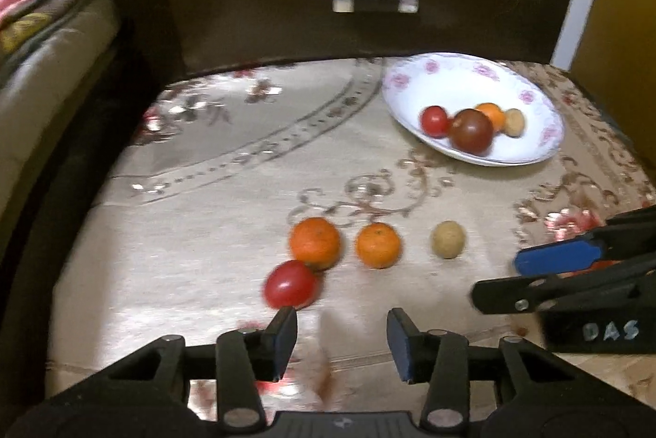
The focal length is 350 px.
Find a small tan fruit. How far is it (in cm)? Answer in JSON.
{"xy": [449, 237], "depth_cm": 22.8}
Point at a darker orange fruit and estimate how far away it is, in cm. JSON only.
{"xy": [314, 241], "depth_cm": 21.4}
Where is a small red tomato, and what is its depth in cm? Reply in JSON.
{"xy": [433, 120], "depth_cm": 28.2}
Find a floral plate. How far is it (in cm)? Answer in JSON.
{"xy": [456, 82], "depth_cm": 34.4}
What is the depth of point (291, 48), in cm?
35.6
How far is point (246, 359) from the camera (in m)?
0.08
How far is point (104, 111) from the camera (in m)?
0.28
